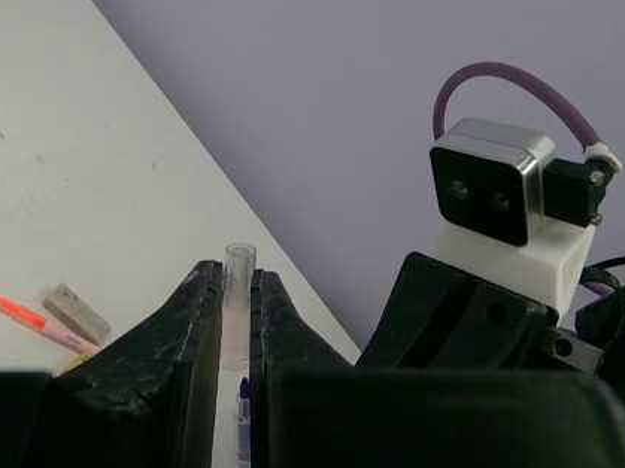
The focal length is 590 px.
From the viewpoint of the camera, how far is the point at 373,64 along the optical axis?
700 mm

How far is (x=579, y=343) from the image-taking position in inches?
8.39

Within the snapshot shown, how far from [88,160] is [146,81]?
21.7 centimetres

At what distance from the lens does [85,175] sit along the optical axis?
0.533 meters

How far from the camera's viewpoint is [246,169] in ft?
2.556

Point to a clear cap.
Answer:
(234, 339)

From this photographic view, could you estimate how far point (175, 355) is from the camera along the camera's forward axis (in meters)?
0.087

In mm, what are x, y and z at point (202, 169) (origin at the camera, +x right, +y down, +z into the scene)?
(-135, -79, 706)

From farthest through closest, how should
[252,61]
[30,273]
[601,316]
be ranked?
[252,61], [30,273], [601,316]

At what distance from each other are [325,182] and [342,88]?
119mm

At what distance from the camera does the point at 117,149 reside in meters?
0.596

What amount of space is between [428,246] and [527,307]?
525mm

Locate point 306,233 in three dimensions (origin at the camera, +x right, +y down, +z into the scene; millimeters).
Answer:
(-9, -1, 778)

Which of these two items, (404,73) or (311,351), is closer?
(311,351)

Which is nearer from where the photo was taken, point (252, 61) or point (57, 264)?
point (57, 264)

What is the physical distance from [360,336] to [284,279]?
0.502ft

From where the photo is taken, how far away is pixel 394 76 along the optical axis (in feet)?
2.287

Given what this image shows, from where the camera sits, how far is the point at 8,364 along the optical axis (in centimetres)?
36.8
